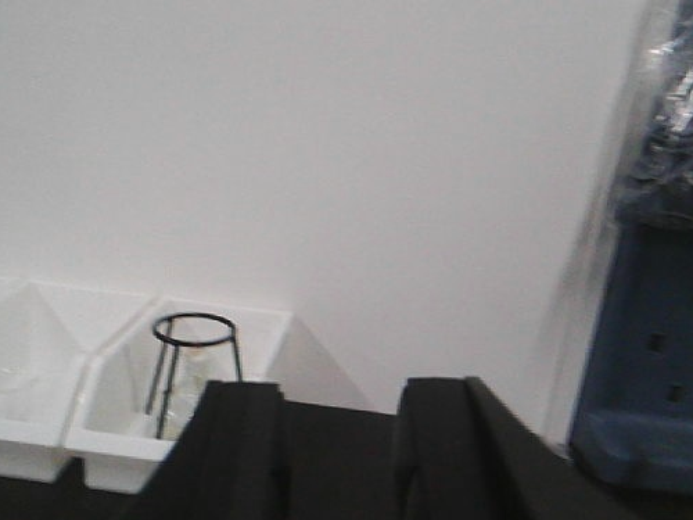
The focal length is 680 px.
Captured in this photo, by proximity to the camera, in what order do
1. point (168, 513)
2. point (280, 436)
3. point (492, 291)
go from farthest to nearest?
point (492, 291) > point (280, 436) > point (168, 513)

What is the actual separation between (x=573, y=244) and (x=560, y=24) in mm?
233

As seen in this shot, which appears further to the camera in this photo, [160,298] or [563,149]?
[160,298]

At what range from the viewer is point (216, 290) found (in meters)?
0.802

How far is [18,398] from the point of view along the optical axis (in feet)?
2.422

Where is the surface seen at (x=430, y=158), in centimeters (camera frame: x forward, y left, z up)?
(74.4, -9.1, 11.0)

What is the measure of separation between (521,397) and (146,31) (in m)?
0.587

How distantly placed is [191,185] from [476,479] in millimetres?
712

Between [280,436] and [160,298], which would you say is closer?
[280,436]

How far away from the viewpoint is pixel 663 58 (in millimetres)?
662

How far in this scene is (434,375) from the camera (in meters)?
0.804

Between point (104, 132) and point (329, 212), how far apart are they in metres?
0.263

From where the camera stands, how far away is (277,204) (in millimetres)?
768

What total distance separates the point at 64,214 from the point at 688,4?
685mm

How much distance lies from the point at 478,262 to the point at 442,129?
15.5cm

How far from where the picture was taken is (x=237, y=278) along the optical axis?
2.612 ft

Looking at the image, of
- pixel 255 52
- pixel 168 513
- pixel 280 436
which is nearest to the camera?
pixel 168 513

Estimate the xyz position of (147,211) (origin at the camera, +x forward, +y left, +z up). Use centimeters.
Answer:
(78.0, 22.6, 5.5)

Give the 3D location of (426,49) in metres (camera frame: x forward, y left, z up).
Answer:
(0.712, -0.083, 0.219)

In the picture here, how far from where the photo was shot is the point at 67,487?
63.0 cm

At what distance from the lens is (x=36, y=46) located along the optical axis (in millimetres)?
737

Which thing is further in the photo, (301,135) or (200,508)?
(301,135)

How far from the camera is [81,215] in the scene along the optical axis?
30.96 inches
